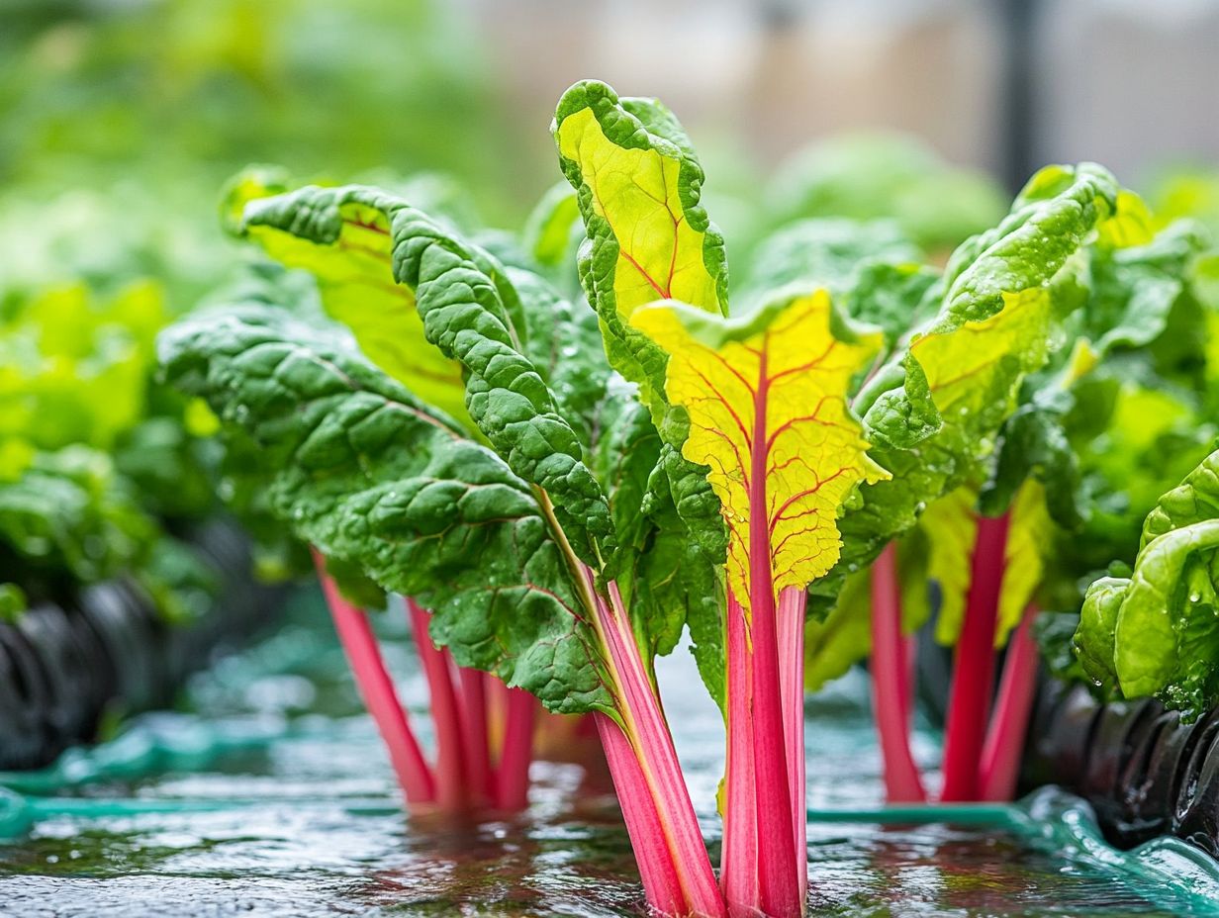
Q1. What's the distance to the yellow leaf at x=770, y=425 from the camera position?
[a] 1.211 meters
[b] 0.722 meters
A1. b

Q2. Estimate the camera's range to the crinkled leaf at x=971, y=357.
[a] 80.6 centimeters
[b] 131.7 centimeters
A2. a

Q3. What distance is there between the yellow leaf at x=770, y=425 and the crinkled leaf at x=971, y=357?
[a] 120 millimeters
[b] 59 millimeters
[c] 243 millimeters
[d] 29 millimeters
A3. a

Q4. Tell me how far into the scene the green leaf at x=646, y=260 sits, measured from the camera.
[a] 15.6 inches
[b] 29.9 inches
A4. b

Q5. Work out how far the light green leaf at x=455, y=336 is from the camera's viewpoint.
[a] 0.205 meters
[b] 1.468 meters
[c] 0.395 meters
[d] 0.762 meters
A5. d

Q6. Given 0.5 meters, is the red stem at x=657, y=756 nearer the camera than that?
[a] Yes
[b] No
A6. b

